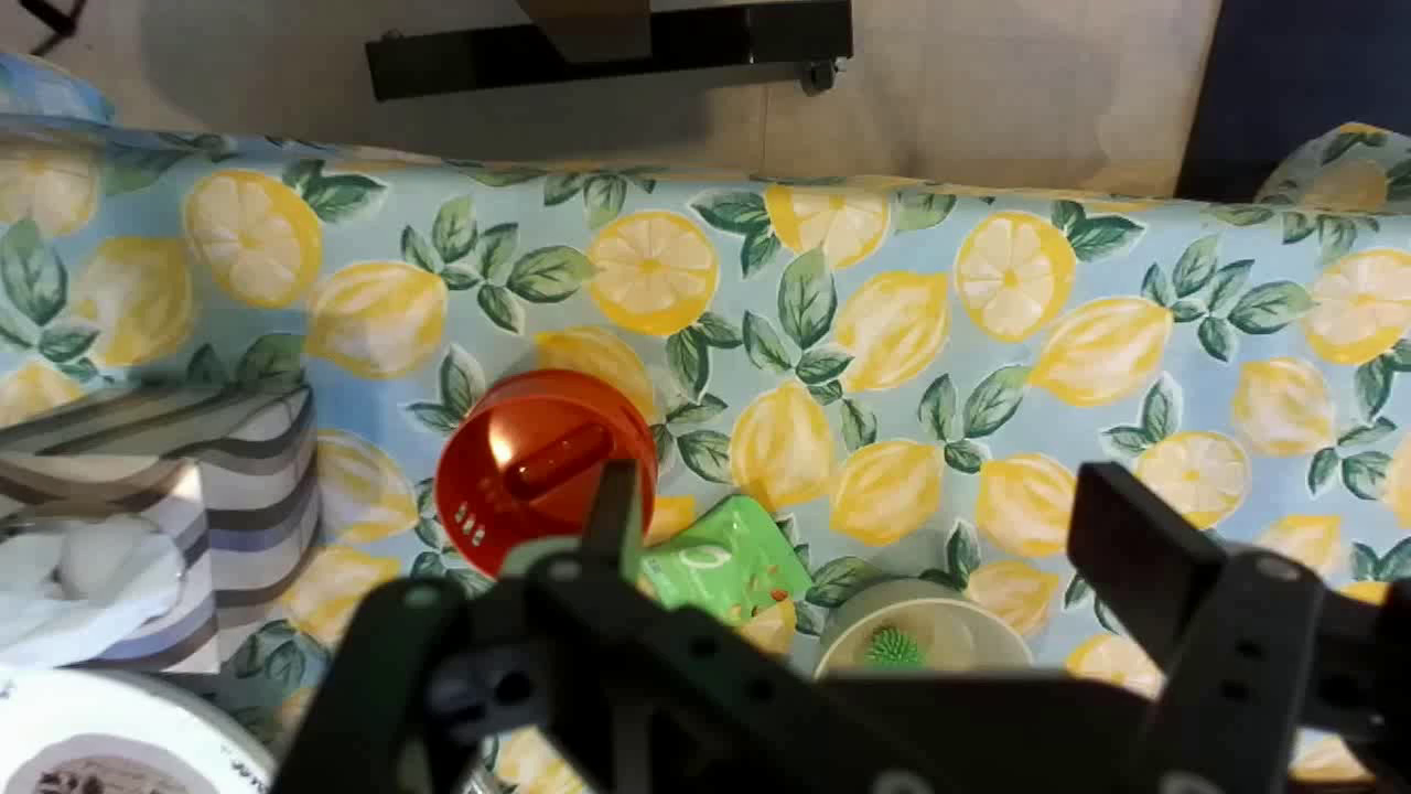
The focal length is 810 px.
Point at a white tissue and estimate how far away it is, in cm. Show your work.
Location: (115, 560)
Edges: (92, 522), (92, 657)
Size in pixels = 657 − 522 = 135 px
True size ≈ 6.0 cm
Distance = focal length × true size ÷ size in pixels = 810 × 6.0 ÷ 135 = 36.0 cm
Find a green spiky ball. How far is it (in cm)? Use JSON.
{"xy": [894, 652], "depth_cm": 53.7}
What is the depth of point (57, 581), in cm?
33.8
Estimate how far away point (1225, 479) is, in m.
0.546
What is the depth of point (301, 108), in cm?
118.9
